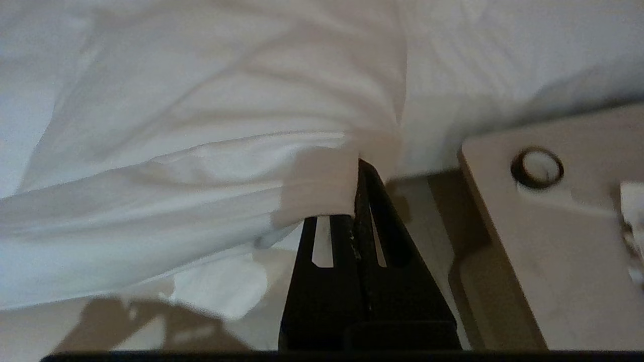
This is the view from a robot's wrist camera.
how wide the black tape roll is (inches)? Digits only.
2.6

